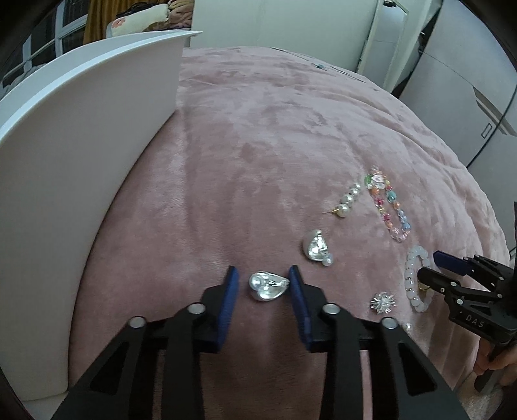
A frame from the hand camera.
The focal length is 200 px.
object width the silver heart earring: 2 centimeters
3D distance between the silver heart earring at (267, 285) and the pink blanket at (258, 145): 13 centimeters
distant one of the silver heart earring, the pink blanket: the pink blanket
